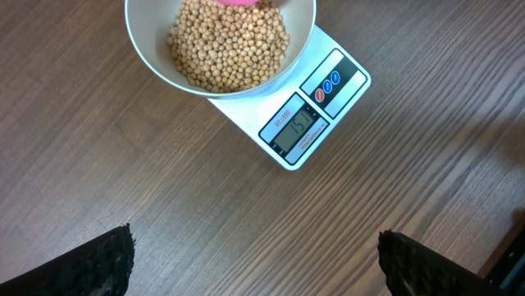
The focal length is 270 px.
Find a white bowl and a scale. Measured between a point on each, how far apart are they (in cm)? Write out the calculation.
White bowl: pixel (150, 13), depth ~ 25.4 cm
Scale: pixel (289, 116), depth ~ 30.4 cm
Difference in the image plane ~ 16.6 cm
Depth difference = 30.4 - 25.4 = 5.0 cm
Distance = sqrt(difference in the image plane**2 + depth difference**2) = sqrt(16.6**2 + 5.0**2) = 17.3 cm
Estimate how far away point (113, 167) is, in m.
0.32
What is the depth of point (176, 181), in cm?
31.6
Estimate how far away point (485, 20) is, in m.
0.34
